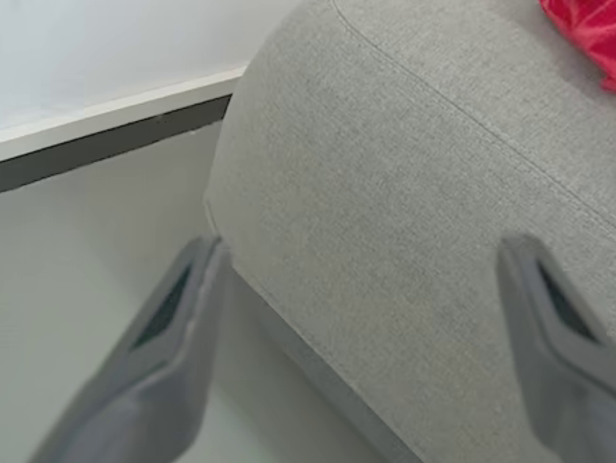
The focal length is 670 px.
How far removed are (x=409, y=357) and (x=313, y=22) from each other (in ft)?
0.76

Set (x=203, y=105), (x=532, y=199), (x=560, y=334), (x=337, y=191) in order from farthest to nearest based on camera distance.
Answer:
1. (x=203, y=105)
2. (x=337, y=191)
3. (x=532, y=199)
4. (x=560, y=334)

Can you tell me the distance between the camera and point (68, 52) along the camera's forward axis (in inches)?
24.32

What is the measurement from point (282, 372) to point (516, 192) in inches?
12.59

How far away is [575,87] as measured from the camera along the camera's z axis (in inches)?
15.56

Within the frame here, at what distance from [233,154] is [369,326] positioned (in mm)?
163

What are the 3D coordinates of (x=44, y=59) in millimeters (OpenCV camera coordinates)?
(-237, -155, 603)

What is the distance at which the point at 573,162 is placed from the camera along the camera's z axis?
0.37 m

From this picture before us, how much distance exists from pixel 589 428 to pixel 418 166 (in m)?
0.33

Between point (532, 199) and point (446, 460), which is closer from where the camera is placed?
point (532, 199)

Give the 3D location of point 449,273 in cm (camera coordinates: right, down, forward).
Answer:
(8.5, 2.5, 39.2)

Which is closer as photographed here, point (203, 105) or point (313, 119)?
point (313, 119)

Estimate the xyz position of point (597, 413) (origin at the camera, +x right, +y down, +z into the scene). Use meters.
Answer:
(0.033, 0.021, 0.074)

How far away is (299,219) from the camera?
0.46 meters

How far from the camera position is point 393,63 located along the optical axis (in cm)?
40.9

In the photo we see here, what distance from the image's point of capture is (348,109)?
0.42m

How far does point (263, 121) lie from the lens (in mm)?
468

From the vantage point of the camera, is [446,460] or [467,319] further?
[446,460]

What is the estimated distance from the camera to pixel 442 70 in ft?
1.32

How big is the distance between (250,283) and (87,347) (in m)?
0.16

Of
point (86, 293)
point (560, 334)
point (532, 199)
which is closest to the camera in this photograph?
point (560, 334)

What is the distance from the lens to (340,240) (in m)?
0.44

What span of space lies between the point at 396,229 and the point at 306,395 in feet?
0.83
